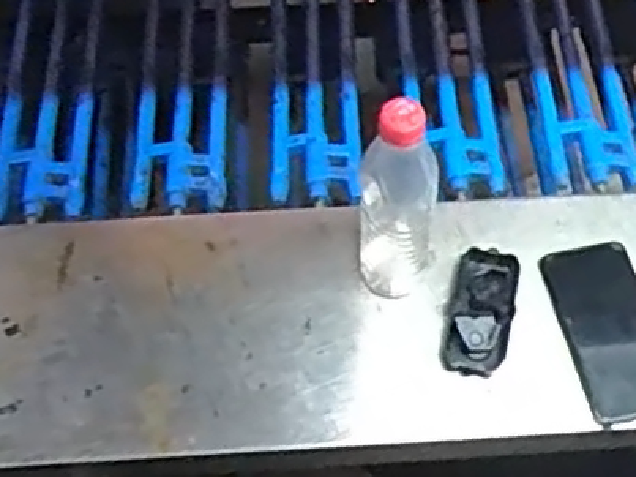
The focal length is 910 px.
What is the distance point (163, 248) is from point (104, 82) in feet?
1.413

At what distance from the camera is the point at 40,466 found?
74.7 centimetres

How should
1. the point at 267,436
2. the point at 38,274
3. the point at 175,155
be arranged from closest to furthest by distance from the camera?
the point at 267,436
the point at 38,274
the point at 175,155

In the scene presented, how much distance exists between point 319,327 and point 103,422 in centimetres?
19.6

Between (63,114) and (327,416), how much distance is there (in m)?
0.411

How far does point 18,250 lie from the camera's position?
2.753ft

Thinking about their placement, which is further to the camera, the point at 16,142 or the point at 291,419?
the point at 16,142

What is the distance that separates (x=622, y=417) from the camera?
29.00 inches

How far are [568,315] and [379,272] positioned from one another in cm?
17.0

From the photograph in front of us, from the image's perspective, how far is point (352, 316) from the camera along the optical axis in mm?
800

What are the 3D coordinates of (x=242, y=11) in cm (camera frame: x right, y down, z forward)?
(-10.3, -31.0, 125.3)

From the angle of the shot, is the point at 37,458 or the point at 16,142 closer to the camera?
the point at 37,458

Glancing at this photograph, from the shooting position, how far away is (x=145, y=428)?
0.754 meters

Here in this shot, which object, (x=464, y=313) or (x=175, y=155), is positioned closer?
(x=464, y=313)

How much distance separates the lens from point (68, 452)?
2.445ft

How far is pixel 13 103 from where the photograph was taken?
94.7cm

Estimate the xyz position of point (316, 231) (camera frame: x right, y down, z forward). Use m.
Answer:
(-0.001, -0.007, 0.839)

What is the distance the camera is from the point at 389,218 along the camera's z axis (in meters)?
0.711

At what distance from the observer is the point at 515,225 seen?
827 millimetres

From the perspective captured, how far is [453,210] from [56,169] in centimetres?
39.1

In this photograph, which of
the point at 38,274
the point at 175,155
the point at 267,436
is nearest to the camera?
the point at 267,436

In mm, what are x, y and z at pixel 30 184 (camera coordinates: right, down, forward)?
(-281, -53, 907)

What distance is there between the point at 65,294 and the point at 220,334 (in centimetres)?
14.5
